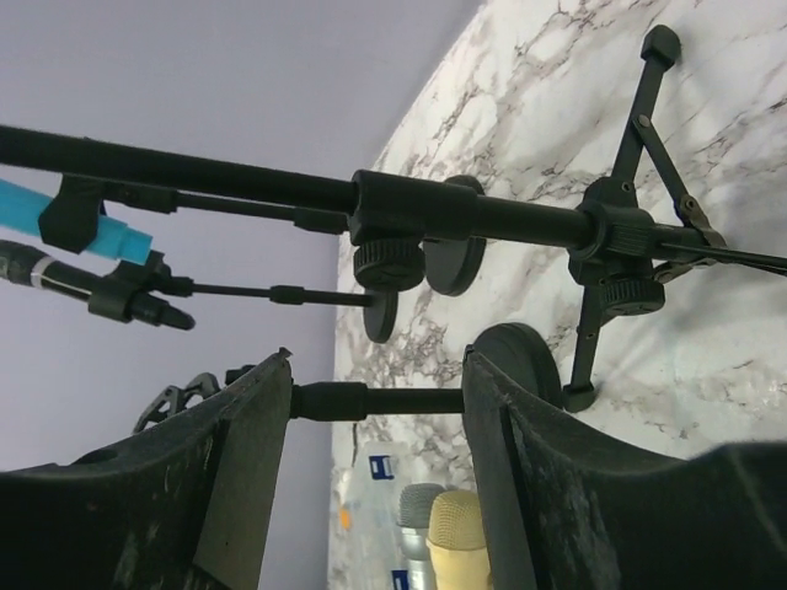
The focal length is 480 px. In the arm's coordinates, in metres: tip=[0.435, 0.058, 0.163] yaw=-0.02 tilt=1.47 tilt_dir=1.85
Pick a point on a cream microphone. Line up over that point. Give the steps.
Cream microphone: pixel (458, 541)
Where the gripper would land: (725, 388)
Gap right in the picture ≈ -0.192 m
Gap up in the picture ≈ -0.069 m
Picture right, in the arm's axes = (cos(yaw), sin(yaw)) = (cos(-0.02), sin(-0.02)) = (1.000, -0.020)
Picture up, in the arm's axes = (-sin(yaw), cos(yaw)) = (0.020, 1.000)
Move = gap right · picture right + gap up · picture up = -0.192 · (1.000, -0.020) + (-0.069) · (0.020, 1.000) = (-0.193, -0.065) m
Goal = tip + move = (0.435, 0.058) + (-0.193, -0.065) = (0.242, -0.007) m
Distance to move = √((-0.193)² + (-0.065)²) = 0.204 m
Already lined up (within 0.02 m)? 0.204 ≥ 0.02, so no
